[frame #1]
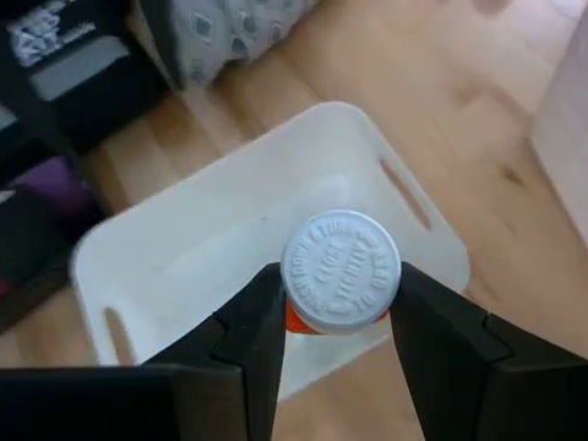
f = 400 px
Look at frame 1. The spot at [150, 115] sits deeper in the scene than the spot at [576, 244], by 0.10 meters.
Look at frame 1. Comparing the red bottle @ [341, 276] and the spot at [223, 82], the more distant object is the spot at [223, 82].
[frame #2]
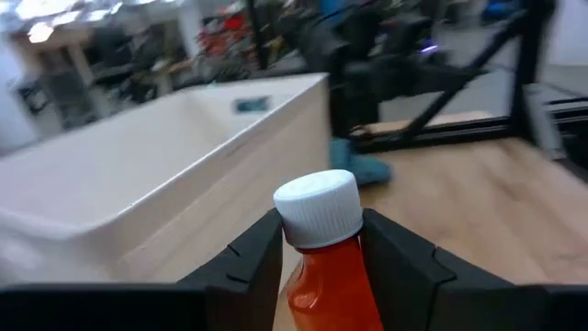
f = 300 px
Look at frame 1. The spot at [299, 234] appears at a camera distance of 0.10 meters.
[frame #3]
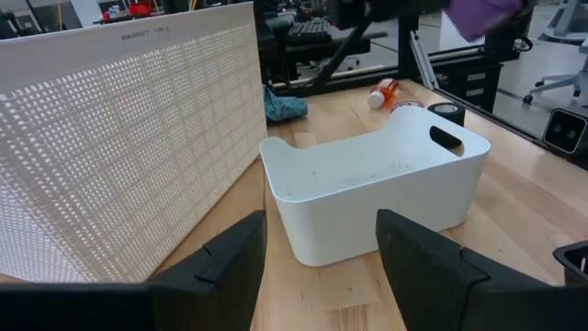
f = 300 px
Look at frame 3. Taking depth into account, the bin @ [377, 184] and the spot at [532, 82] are 3.49 meters apart.
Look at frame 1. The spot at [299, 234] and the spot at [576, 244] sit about 0.25 meters from each other.
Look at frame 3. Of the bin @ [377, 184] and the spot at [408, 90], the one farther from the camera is the spot at [408, 90].
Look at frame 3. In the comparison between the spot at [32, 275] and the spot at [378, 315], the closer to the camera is the spot at [378, 315].
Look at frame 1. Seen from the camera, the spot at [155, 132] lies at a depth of 0.36 meters.
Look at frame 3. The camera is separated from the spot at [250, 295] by 0.08 meters.
